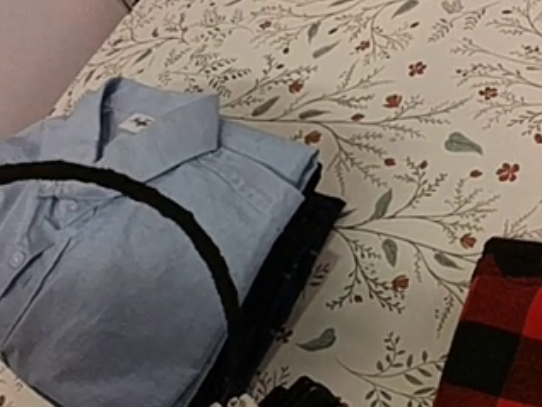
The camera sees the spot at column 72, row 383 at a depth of 33 cm.
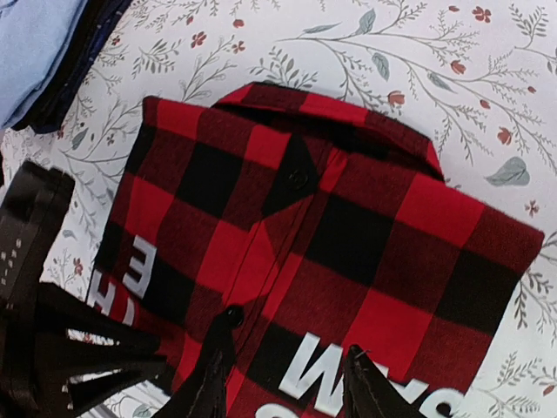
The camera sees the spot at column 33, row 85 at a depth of 23 cm.
